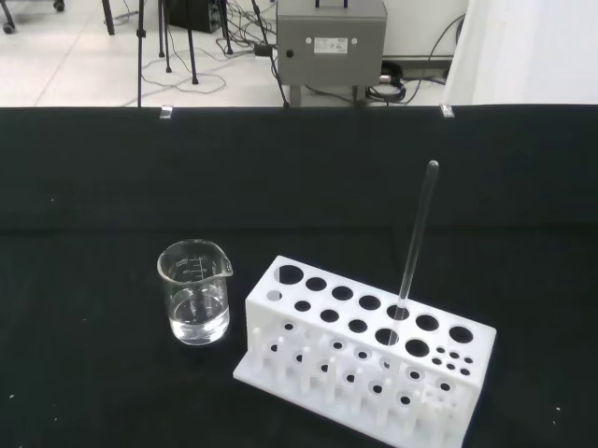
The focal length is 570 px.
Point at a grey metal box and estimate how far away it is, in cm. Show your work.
Pixel: (332, 42)
Edges: (277, 43), (382, 43)
Span in the image = 382 - 277 = 105 px
Real span ≈ 43.1 cm
Depth = focal length * real span / span in the image = 570 * 43.1 / 105 = 234.0 cm
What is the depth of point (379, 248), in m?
0.746
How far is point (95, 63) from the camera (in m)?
2.842
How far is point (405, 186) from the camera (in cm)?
85.4
